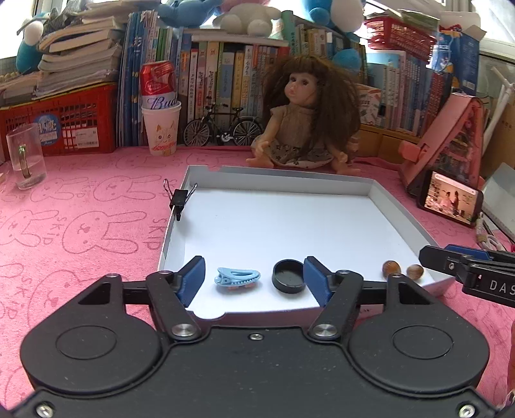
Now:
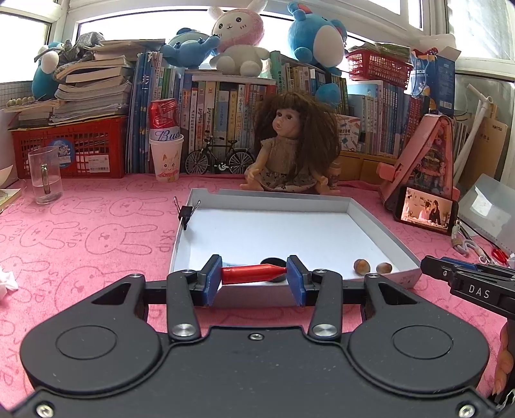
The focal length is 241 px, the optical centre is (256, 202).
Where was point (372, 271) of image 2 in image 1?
[401, 274]
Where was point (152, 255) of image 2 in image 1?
[138, 254]
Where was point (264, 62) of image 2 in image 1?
[275, 22]
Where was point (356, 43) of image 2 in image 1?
[375, 10]
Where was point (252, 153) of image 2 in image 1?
[260, 122]
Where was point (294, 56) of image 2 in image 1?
[308, 18]
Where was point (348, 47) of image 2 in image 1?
[366, 14]
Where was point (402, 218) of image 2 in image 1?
[426, 205]
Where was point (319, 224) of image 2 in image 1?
[338, 210]
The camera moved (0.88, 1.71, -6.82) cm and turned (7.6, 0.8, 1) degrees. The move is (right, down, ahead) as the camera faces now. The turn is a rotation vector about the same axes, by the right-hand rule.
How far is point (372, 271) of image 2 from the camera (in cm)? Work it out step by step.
In image 1: (401, 274)
Lens distortion: too large to triangulate
Depth by eye ≈ 29.2 cm
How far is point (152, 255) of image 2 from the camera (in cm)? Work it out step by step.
In image 1: (138, 254)
Lens distortion: too large to triangulate
Depth by eye ≈ 27.8 cm
